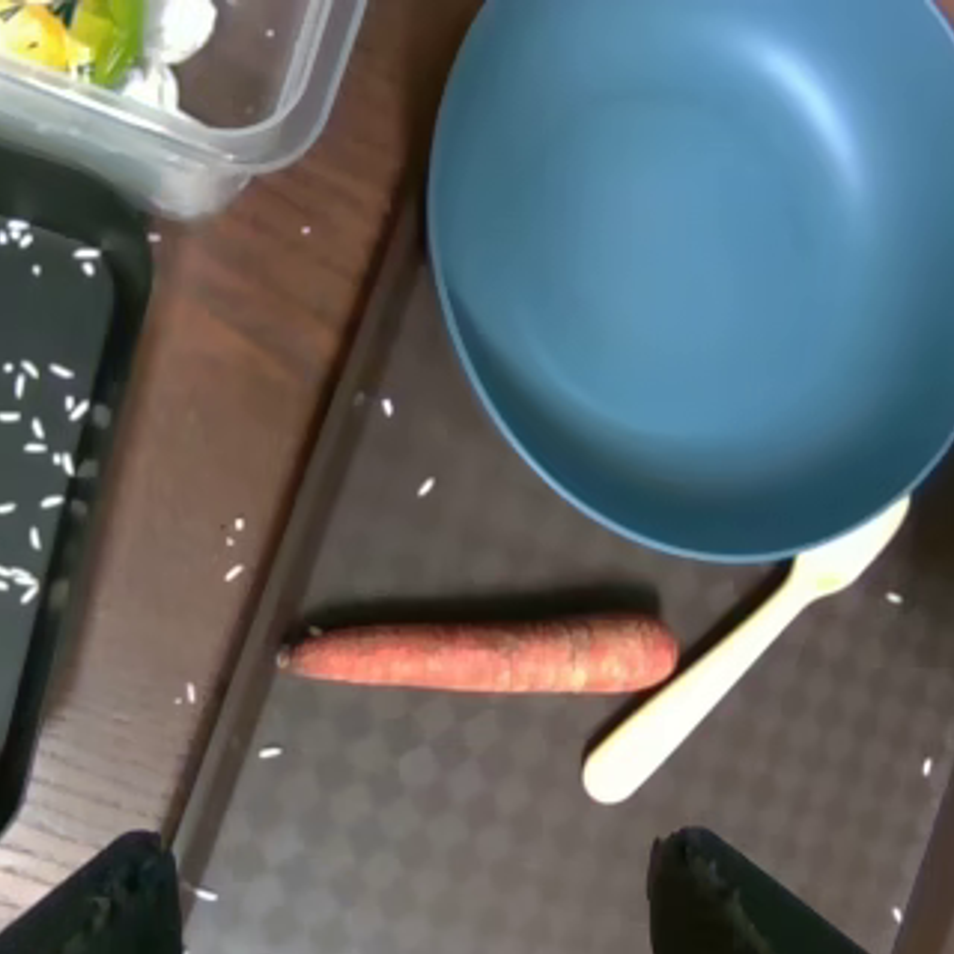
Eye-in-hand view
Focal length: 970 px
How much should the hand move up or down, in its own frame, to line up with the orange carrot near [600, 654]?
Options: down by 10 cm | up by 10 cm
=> down by 10 cm
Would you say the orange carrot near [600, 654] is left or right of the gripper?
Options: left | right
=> right
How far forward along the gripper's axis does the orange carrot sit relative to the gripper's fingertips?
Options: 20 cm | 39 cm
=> 20 cm
